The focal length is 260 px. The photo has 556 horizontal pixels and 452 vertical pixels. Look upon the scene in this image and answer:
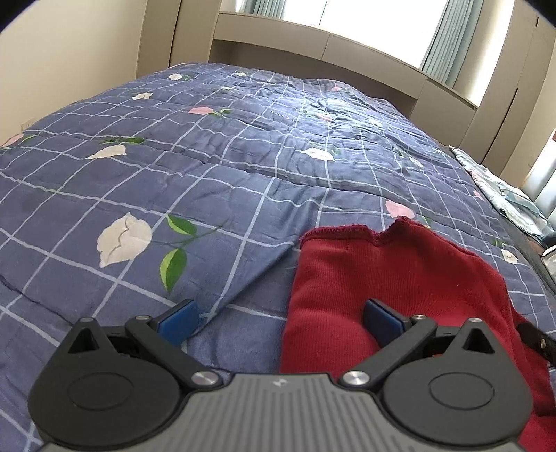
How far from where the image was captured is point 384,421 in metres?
0.043

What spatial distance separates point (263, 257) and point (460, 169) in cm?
62.3

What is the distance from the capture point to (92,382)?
46 mm

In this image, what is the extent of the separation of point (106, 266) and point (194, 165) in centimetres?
15.8

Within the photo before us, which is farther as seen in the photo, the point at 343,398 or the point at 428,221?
the point at 428,221

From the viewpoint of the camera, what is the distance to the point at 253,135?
0.366m

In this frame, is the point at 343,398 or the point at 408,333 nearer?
the point at 343,398

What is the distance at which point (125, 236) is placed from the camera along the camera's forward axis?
0.168 m

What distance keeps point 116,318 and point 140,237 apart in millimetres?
67

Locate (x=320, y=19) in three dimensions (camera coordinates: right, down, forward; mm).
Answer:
(321, -1771, 1492)

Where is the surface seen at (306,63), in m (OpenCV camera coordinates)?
(0.169, -1.166, 1.414)

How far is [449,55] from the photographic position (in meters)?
1.350

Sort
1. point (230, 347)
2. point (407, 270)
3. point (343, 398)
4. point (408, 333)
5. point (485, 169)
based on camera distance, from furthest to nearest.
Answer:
point (485, 169)
point (407, 270)
point (230, 347)
point (408, 333)
point (343, 398)

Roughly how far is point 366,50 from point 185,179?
158.5cm

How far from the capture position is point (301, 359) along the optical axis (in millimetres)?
121

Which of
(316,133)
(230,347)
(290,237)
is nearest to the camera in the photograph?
(230,347)

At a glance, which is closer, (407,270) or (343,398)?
(343,398)

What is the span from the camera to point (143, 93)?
0.439m

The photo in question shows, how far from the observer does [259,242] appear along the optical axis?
0.201m

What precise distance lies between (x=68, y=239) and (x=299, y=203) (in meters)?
0.217

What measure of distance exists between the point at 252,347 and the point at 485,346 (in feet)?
0.403

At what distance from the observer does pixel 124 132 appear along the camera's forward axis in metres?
0.286

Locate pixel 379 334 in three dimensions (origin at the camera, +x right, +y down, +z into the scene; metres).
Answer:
(0.050, 0.048, 0.117)
